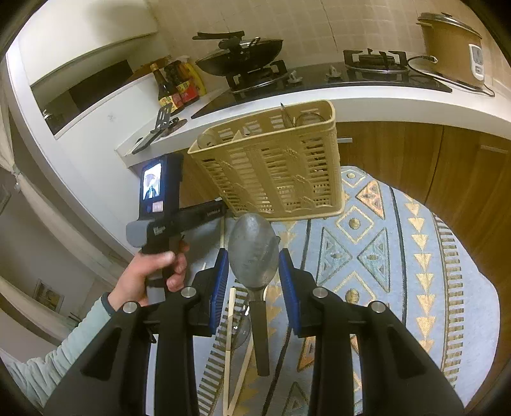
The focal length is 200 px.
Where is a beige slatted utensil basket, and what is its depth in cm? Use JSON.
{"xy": [271, 170], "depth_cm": 22.9}
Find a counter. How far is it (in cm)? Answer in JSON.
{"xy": [383, 99], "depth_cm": 25.6}
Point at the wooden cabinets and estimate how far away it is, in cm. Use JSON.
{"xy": [415, 154], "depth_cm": 31.8}
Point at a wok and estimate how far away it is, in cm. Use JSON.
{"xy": [240, 56], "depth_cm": 43.2}
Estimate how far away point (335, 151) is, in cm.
19.4
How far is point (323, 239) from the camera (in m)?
0.249
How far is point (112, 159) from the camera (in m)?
0.588
